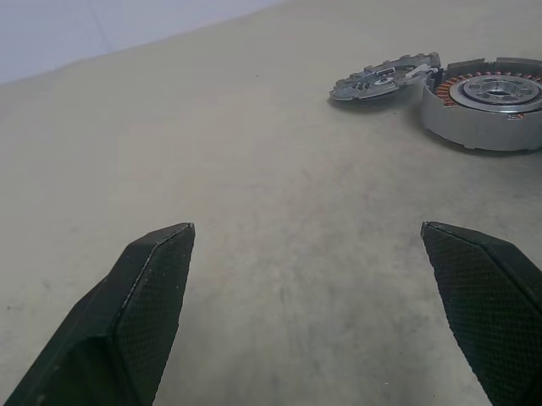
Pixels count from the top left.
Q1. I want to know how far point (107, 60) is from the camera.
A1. 45.2 cm

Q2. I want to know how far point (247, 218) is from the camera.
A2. 17.4 cm

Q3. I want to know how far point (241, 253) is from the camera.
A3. 15.6 cm

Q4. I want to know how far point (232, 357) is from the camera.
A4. 11.8 cm

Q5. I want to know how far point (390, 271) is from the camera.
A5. 13.7 cm

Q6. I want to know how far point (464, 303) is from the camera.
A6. 7.9 cm

